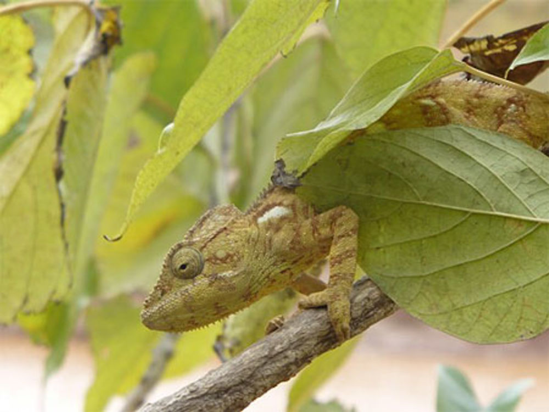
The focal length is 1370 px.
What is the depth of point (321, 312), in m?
0.419
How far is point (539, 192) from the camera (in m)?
0.405
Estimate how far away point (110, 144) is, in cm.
58.1
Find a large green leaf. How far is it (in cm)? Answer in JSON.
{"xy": [367, 101], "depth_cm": 40.4}
